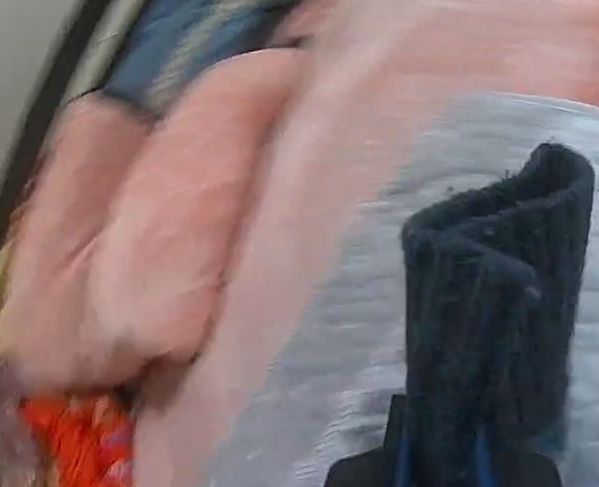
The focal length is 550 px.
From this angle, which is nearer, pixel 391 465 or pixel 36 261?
pixel 391 465

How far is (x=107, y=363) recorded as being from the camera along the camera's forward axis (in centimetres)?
89.5

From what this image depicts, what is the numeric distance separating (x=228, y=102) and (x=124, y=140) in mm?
305

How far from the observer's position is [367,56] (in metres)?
0.730

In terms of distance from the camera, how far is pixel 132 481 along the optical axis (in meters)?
0.930

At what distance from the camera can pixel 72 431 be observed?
1.008m

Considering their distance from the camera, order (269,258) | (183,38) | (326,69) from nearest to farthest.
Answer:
(269,258) < (326,69) < (183,38)

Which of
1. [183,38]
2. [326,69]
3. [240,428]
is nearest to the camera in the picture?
[240,428]

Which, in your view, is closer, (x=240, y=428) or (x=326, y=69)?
(x=240, y=428)

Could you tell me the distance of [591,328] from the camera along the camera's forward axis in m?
0.233

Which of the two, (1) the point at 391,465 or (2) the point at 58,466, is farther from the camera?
(2) the point at 58,466

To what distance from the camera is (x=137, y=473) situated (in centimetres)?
92.3

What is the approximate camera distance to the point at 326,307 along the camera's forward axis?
48.7cm

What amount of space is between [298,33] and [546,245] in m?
1.105

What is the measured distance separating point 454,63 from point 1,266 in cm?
103.5

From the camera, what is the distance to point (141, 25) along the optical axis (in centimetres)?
140.7

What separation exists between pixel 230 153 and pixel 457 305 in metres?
0.759

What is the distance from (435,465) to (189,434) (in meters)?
0.674

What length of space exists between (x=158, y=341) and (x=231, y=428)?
212 mm

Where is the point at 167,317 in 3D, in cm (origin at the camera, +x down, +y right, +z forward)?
(9.7, -18.5, 74.3)

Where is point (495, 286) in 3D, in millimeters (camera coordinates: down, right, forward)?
(7, 34, 91)

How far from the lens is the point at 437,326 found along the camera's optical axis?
9.7 centimetres

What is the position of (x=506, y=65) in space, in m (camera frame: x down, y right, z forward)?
(-0.153, 0.166, 0.422)
